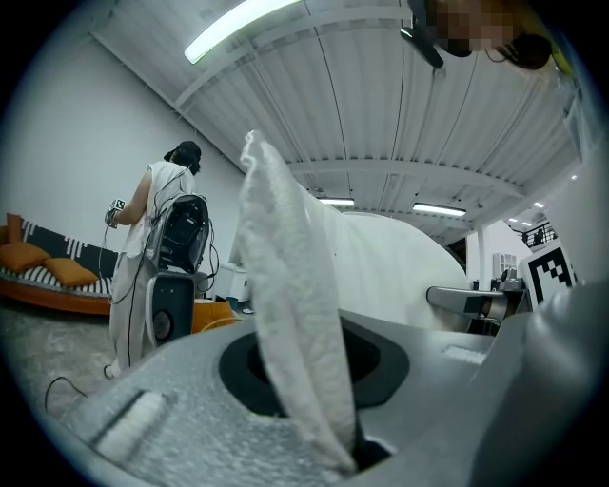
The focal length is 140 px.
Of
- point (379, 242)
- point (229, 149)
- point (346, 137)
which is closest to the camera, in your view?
point (379, 242)

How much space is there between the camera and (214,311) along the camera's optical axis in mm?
1253

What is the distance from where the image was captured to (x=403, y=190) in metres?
2.38

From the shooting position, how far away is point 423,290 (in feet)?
0.47

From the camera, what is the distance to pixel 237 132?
1.83 meters

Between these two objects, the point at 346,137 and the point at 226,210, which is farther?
the point at 226,210

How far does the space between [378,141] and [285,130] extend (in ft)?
4.21

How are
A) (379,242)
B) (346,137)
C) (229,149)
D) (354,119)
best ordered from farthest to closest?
(229,149) > (346,137) > (354,119) > (379,242)

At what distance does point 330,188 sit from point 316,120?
1.60 metres

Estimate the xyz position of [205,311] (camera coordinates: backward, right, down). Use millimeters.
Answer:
(-1186, -1008, 711)

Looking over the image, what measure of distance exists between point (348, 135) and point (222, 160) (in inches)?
84.21

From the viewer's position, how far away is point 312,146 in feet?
6.49

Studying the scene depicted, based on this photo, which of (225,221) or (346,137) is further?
(225,221)

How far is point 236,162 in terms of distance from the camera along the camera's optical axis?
230.3cm

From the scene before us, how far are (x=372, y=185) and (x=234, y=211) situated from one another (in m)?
2.75

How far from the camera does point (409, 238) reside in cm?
16.3

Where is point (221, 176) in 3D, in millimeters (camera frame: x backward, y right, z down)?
(-2232, -1507, -1157)

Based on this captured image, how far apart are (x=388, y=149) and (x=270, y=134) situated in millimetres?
1727

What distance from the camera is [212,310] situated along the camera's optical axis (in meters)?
1.25

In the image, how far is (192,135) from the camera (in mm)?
1549

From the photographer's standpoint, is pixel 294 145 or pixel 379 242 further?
pixel 294 145

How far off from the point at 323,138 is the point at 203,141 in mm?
1898

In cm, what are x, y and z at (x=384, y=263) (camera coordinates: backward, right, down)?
(-15.7, 9.4, 2.7)
